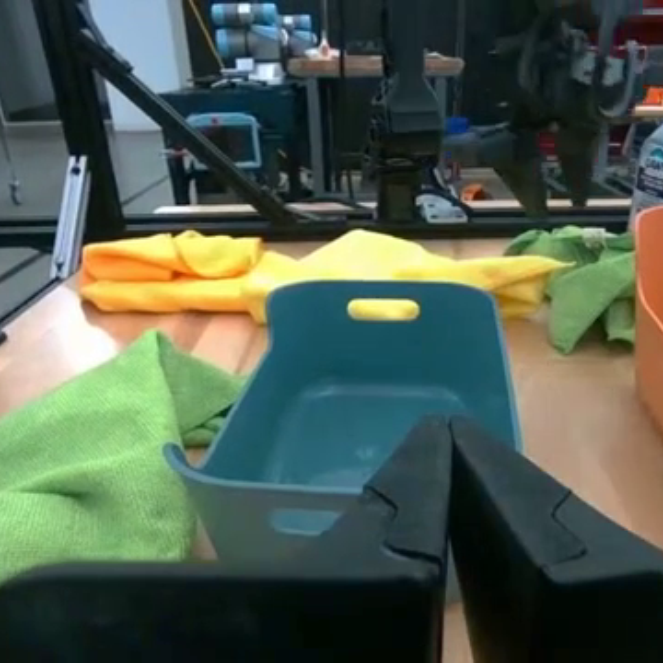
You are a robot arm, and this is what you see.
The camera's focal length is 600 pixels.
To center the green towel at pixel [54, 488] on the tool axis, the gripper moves 17 centimetres left and 11 centimetres down.
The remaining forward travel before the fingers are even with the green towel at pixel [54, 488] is 14 centimetres.
